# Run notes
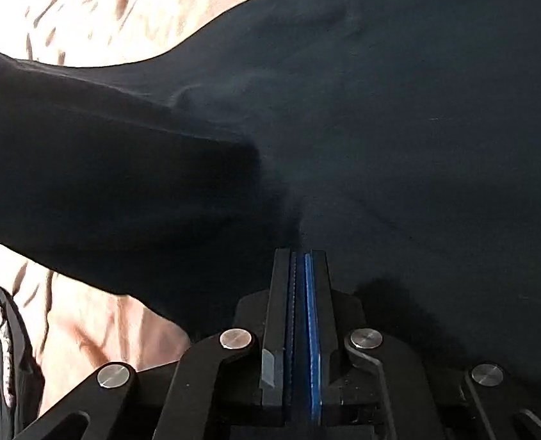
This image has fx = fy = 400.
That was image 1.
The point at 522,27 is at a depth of 11.5 cm.
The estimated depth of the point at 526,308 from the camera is 10.8 cm.
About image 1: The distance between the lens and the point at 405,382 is 7.3 cm.
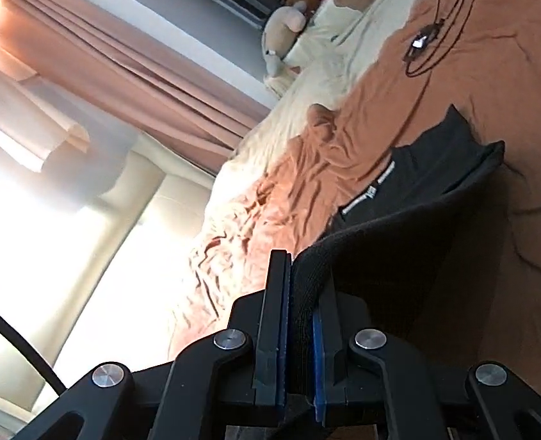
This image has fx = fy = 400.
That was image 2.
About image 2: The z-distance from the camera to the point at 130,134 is 213.9 cm.
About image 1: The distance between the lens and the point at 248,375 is 8.5 cm.
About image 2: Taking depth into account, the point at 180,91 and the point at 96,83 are 48.8 cm apart.
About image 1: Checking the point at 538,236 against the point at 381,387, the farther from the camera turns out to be the point at 538,236.
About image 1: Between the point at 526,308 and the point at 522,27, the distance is 10.0 cm.
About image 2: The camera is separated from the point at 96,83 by 194.6 cm.
